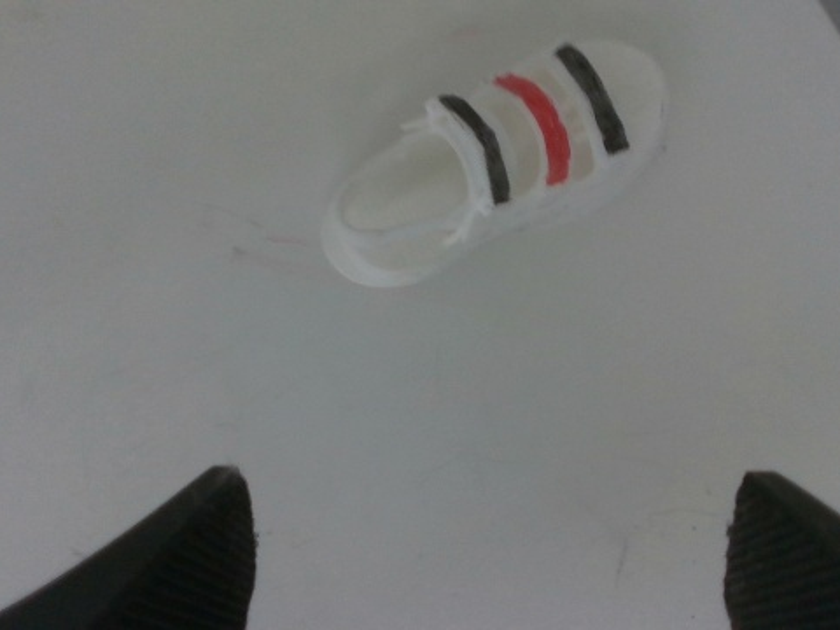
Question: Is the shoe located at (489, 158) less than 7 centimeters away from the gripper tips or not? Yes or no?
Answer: No.

